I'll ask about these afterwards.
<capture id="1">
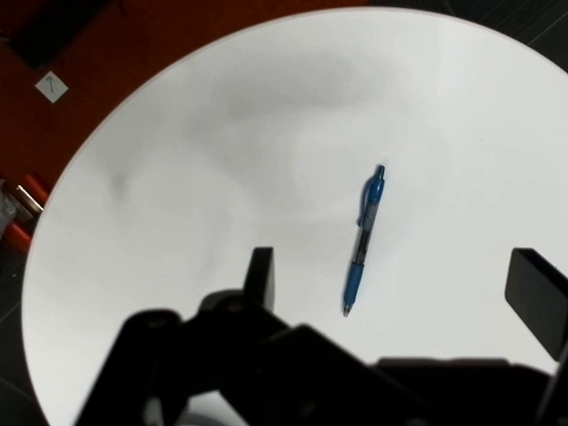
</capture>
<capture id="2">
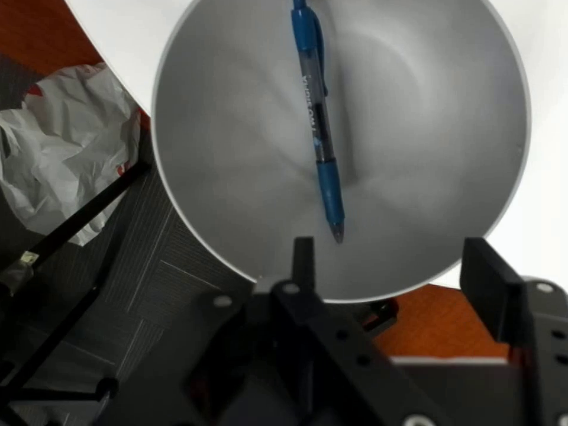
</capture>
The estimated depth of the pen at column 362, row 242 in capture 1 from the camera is 374mm.
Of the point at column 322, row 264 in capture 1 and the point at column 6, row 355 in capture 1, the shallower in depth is the point at column 322, row 264 in capture 1.
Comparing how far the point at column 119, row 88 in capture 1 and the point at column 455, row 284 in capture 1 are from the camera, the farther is the point at column 119, row 88 in capture 1.
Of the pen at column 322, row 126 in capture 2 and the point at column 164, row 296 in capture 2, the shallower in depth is the pen at column 322, row 126 in capture 2.
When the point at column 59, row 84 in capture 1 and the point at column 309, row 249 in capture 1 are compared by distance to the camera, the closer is the point at column 309, row 249 in capture 1.
